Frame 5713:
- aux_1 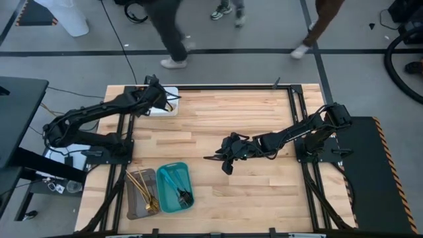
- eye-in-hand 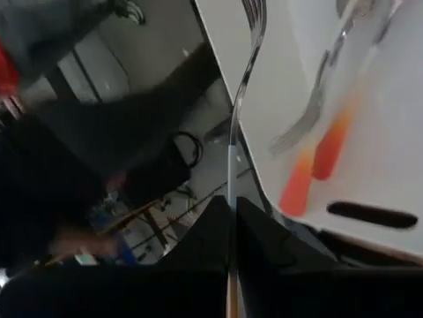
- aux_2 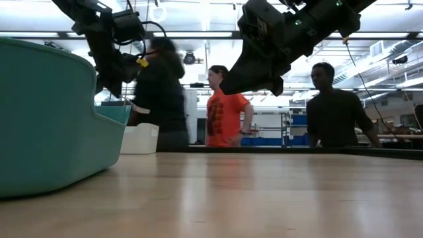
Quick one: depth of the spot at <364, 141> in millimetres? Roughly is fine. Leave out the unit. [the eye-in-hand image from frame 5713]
226
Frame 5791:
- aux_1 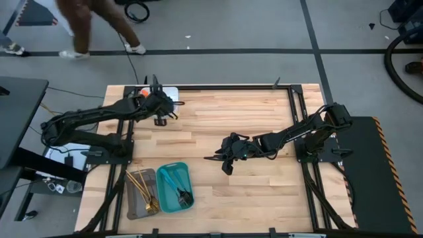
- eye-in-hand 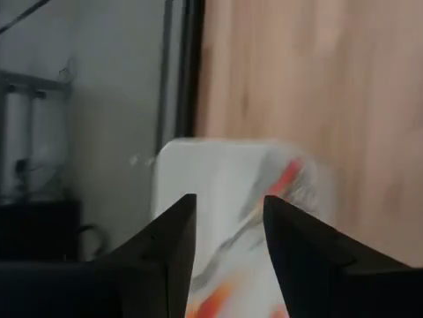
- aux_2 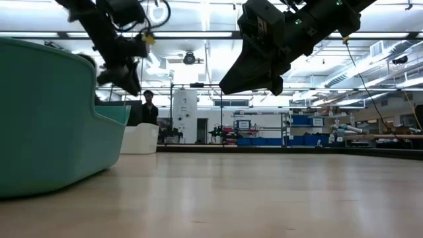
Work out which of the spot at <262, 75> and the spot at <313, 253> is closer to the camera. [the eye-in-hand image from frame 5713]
spot at <313, 253>
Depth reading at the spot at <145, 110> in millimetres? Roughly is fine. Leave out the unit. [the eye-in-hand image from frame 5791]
1751
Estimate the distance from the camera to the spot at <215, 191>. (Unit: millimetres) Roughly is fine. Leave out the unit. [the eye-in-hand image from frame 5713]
2295
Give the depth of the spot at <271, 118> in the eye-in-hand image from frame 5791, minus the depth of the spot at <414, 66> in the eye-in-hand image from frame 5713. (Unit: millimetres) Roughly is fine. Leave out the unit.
97
